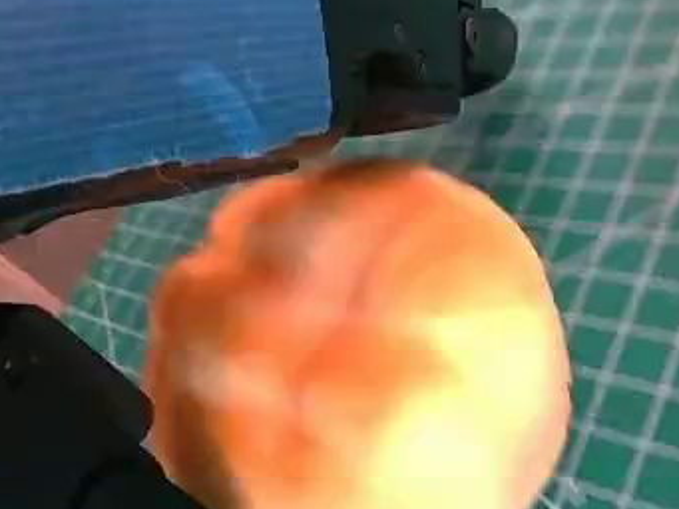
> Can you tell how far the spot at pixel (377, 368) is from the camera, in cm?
The spot at pixel (377, 368) sits about 11.2 centimetres away.
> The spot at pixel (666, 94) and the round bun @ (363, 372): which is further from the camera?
The spot at pixel (666, 94) sits farther back.
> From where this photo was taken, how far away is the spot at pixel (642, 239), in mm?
It's about 146 millimetres away.
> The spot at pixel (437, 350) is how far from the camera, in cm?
Somewhere near 11.3 centimetres.
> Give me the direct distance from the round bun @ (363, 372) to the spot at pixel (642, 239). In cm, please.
That's roughly 6.5 centimetres.
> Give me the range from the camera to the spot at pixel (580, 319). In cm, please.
Approximately 14.3 centimetres.
